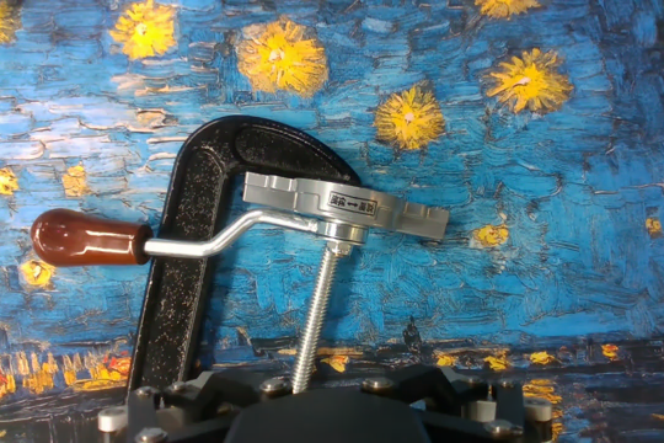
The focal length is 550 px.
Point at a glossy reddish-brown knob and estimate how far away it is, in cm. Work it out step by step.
Location: (78, 239)
Edge pixels: (91, 217), (91, 265)
Apparent span = 265 - 217 = 48 px
Real span: about 3.3 cm
Distance from the camera = focal length * real span / apparent span = 550 * 3.3 / 48 = 37.8 cm
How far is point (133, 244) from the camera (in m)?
0.38
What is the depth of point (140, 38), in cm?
41.9
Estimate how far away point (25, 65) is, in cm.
41.7
